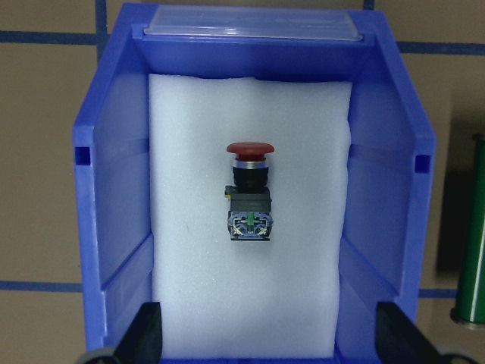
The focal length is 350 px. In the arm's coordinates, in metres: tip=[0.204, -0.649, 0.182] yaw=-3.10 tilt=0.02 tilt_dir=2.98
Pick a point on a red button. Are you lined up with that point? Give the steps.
Red button: pixel (250, 152)
Going straight down, the gripper lands at: (258, 236)
Offset right in the image ≈ -0.005 m
Offset up in the image ≈ 0.068 m
Image right, in the arm's axes = (cos(yaw), sin(yaw)) = (cos(-3.10), sin(-3.10)) = (-0.999, -0.042)
Image up, in the arm's axes = (-sin(yaw), cos(yaw)) = (0.042, -0.999)
Move = offset right × image right + offset up × image up = -0.005 × (-0.999, -0.042) + 0.068 × (0.042, -0.999) = (0.008, -0.068) m
Target = tip + move = (0.204, -0.649) + (0.008, -0.068) = (0.212, -0.717) m
Length of the move = √(0.008² + (-0.068)²) = 0.068 m
Lined up (within 0.02 m)? 0.068 ≥ 0.02, so no
